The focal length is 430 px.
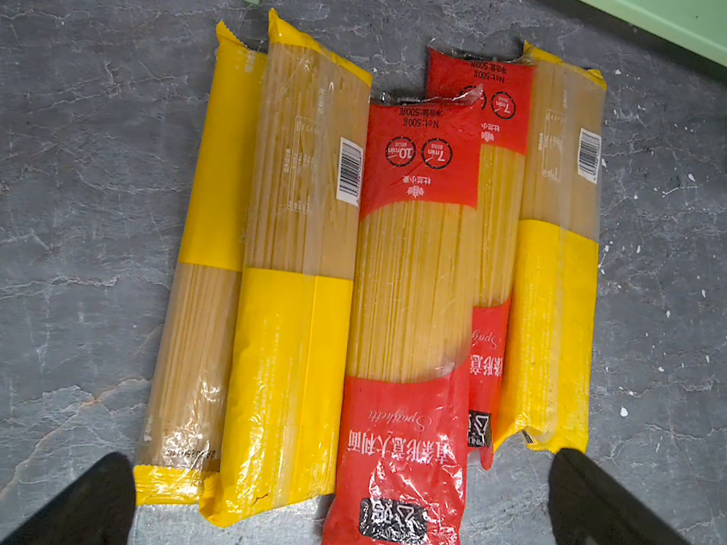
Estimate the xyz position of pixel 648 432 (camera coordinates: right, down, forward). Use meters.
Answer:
(0.241, 0.126, 0.386)

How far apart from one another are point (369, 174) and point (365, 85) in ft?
0.19

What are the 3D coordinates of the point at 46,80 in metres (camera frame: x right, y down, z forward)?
(-0.200, -0.113, 0.251)

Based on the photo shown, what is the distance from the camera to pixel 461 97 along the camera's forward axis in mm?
305

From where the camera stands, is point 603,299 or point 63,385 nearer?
point 63,385

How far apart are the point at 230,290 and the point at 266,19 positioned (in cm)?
18.9

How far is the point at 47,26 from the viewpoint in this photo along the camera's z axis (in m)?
0.25

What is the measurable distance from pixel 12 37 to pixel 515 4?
1.265ft

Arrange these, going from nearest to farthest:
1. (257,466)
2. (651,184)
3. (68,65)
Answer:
(257,466) < (68,65) < (651,184)

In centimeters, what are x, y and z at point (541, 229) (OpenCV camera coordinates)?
(13.1, -3.1, 32.2)

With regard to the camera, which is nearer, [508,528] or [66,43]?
[66,43]

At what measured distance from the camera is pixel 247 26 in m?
0.29

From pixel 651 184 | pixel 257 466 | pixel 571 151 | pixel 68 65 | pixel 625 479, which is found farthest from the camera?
pixel 651 184

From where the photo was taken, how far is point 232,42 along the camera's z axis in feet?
0.89

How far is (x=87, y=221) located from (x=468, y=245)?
246mm

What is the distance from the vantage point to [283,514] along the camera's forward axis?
28.4cm

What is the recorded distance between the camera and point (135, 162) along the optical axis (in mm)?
265

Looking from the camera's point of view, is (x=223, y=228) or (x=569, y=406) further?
(x=569, y=406)

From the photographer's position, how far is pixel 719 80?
45.0cm

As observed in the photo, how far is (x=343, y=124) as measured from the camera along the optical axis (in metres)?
0.27

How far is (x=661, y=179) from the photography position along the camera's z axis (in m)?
0.41

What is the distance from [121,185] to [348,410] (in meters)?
0.20

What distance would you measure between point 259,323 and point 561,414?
218 millimetres
